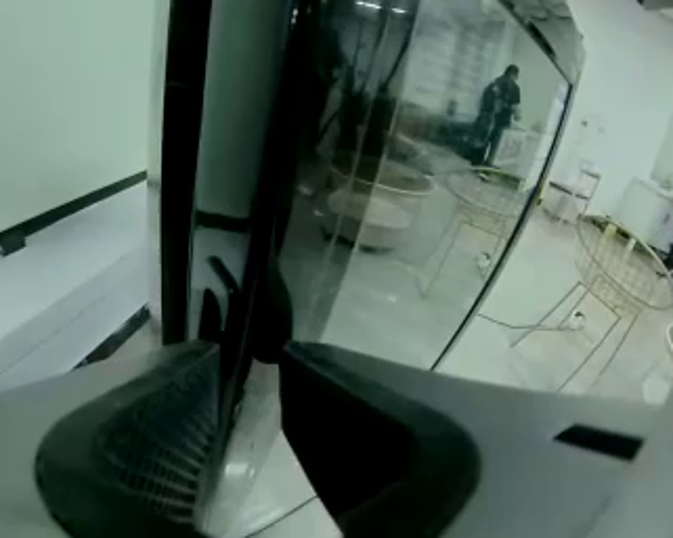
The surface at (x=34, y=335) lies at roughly 54.8 centimetres from the camera.
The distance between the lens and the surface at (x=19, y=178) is 49.4 centimetres.
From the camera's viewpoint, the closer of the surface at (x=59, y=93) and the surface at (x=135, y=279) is the surface at (x=59, y=93).
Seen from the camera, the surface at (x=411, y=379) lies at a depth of 8.2 centimetres.
